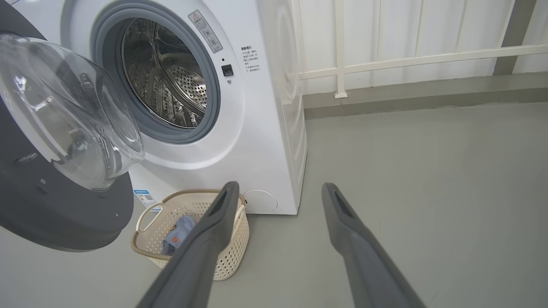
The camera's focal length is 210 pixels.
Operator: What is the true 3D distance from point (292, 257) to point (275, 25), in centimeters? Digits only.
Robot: 54.3
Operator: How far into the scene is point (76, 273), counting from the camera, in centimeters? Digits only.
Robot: 62.1
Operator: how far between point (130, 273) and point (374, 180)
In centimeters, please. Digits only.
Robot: 78.8
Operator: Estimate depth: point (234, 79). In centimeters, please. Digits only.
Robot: 44.6
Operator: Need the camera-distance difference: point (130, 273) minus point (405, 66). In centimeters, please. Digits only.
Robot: -54.8
